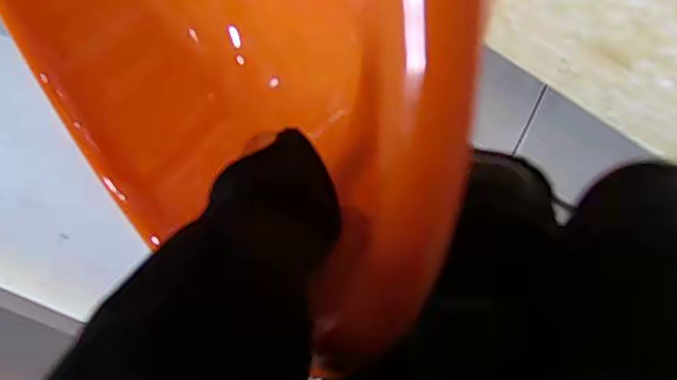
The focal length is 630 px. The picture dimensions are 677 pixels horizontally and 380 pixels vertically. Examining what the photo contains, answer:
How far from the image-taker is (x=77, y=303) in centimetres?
61.2

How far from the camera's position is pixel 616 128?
622mm

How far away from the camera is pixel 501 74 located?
0.618m

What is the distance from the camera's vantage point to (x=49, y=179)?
586mm

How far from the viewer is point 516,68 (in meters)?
0.617

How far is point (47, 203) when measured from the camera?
0.592m

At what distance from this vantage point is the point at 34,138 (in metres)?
0.577

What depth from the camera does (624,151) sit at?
0.646 metres
